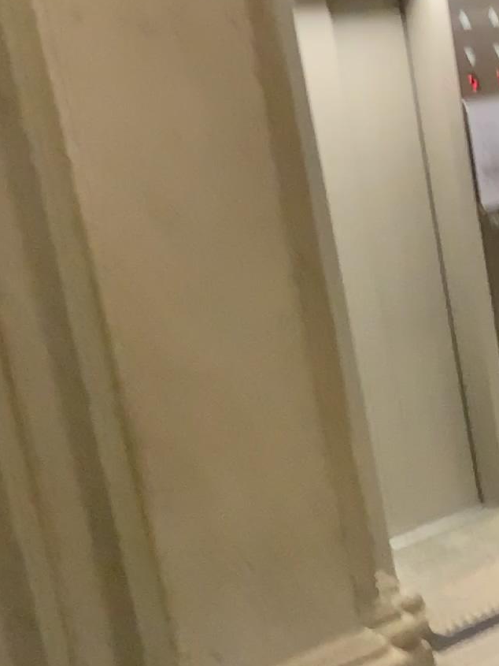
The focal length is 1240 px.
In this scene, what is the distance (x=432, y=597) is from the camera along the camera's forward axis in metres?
4.15

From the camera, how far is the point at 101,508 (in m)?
2.99

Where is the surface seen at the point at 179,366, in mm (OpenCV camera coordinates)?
(-167, 80, 2967)

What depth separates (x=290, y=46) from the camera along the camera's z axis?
137 inches

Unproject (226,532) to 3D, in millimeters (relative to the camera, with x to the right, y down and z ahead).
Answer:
(-58, 487, 3033)

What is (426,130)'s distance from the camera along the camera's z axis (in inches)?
198

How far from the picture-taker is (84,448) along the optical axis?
299cm

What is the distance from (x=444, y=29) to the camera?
16.4 feet

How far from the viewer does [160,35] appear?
294cm

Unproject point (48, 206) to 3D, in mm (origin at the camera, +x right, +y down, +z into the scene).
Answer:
(-457, -285, 2909)

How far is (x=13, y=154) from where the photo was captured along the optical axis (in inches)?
115

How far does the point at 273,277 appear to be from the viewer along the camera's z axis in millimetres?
3126
